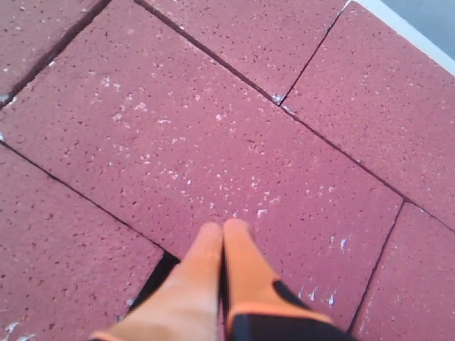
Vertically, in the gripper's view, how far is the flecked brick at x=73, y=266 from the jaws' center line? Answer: 4.5 cm down
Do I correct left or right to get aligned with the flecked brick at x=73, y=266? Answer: left
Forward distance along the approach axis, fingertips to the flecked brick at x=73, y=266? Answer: roughly 5.0 cm
